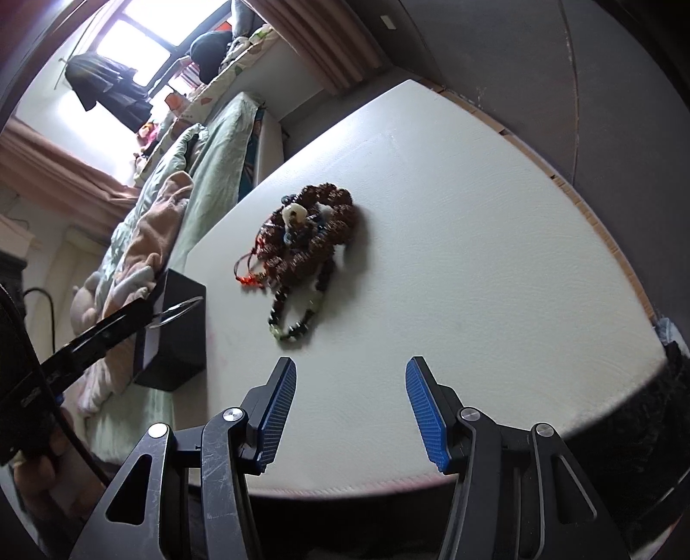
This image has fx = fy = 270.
1. Which is farther out, the surface at (337,170) or the surface at (326,97)?
The surface at (326,97) sits farther back.
2. What distance is the surface at (432,249) from the camera at? I need it in inches. Roughly is fine.
I'd say 6 inches.
3. Say which is nearer to the lens: the surface at (537,395) or the surface at (412,85).
Pretty sure it's the surface at (537,395).
4. Which is nearer in depth, the surface at (204,321) or the surface at (389,328)?
The surface at (389,328), it seems.
